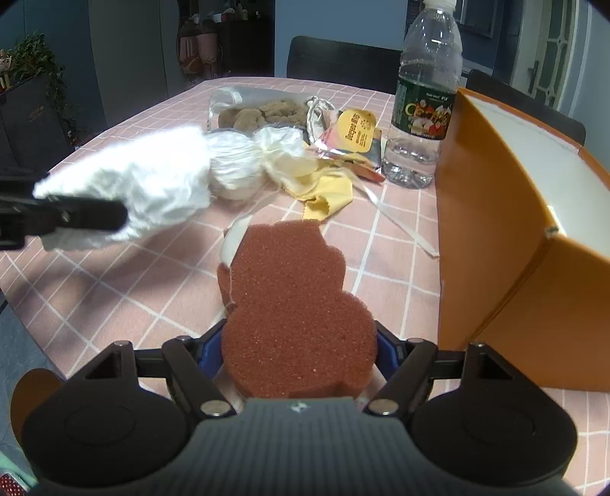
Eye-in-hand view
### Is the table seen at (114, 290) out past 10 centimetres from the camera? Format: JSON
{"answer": true}

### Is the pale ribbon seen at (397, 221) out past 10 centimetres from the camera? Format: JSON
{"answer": true}

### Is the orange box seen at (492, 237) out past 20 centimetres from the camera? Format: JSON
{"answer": false}

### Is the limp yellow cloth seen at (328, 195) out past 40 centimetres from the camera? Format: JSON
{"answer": false}

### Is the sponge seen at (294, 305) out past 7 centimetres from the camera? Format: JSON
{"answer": true}

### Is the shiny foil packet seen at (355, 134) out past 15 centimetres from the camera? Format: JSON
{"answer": true}

